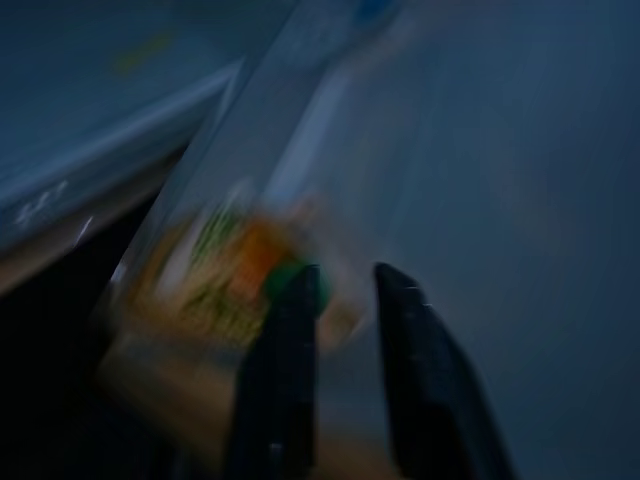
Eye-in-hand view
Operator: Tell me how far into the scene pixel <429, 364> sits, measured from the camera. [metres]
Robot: 0.072 m.
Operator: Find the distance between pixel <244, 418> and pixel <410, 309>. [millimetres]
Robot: 39 mm.
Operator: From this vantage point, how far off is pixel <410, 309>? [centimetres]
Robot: 8.4 cm.
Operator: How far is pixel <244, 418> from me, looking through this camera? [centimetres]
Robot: 6.6 cm.
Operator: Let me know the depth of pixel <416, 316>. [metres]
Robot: 0.083 m.
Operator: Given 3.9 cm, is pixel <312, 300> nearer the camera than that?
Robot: Nope.
